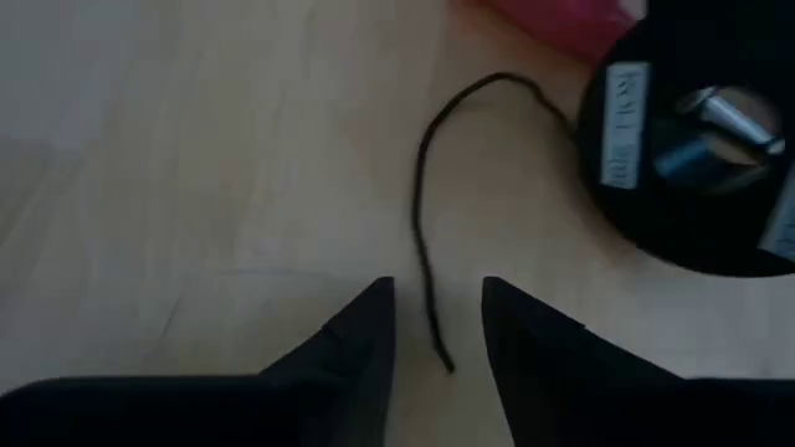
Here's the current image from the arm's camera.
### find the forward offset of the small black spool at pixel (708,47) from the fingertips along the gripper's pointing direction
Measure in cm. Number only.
0.7

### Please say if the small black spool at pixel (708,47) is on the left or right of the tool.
right

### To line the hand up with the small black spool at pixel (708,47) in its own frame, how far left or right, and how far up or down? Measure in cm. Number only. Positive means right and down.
6.2, -6.2

